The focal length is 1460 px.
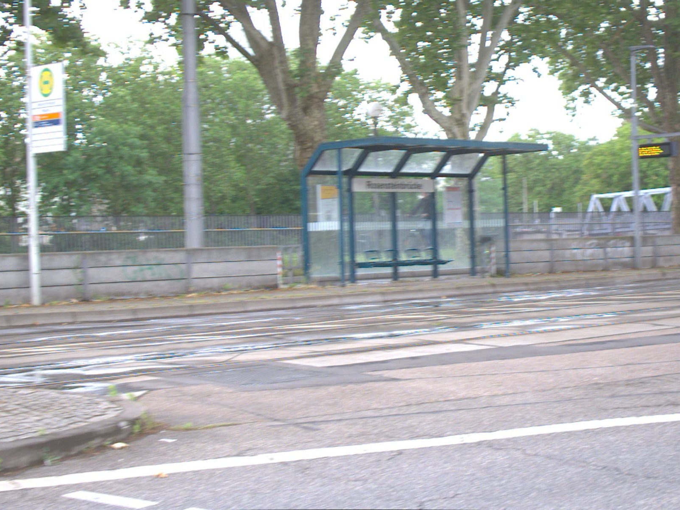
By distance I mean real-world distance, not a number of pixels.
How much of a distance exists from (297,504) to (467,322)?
1026 cm

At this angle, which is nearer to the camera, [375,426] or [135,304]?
[375,426]

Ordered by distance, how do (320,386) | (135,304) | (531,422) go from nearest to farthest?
(531,422) → (320,386) → (135,304)

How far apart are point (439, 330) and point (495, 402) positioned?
543 centimetres

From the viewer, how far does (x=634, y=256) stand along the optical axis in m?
33.7

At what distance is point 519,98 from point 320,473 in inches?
1256

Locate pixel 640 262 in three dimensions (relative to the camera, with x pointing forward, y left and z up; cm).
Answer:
(3390, -700, -17)

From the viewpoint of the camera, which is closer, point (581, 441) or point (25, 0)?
point (581, 441)

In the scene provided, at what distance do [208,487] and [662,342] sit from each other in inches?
305

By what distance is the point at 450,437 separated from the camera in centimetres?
895

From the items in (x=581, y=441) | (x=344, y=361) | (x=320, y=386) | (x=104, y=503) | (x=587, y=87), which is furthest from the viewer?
(x=587, y=87)

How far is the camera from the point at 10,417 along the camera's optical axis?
8.66 m

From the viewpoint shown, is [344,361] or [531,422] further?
[344,361]

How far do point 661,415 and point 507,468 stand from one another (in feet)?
7.30

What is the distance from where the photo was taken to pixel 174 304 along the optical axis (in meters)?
20.0

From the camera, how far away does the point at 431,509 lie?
22.7 ft

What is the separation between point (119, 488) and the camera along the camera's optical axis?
24.1ft

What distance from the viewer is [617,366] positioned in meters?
12.5

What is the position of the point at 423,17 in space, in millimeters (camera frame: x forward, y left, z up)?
(41072, -2370, 6665)

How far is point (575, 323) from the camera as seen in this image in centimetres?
1657

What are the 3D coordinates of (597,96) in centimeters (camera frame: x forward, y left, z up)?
(5302, -940, 574)

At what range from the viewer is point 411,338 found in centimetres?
1466

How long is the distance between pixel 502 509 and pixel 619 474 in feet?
3.49
